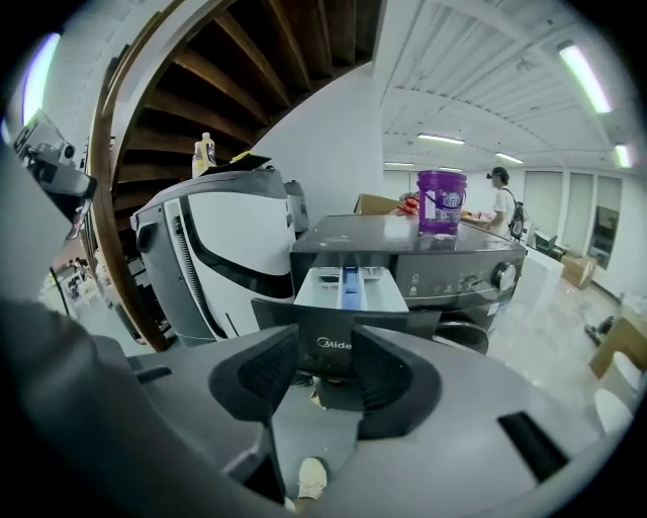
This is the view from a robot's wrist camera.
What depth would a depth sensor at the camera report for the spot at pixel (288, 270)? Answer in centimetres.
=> Around 58.7cm.
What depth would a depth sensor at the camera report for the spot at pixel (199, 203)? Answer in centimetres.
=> Around 37.5cm.
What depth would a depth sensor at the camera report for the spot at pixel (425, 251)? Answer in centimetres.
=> Around 24.2cm.
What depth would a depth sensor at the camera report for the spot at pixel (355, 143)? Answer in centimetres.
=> Around 140.0cm.
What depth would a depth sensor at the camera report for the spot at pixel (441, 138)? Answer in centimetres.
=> Around 259.8cm.
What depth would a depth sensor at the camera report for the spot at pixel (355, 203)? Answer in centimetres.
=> Around 160.8cm.
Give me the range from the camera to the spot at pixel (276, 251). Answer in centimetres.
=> Its depth is about 52.9cm.
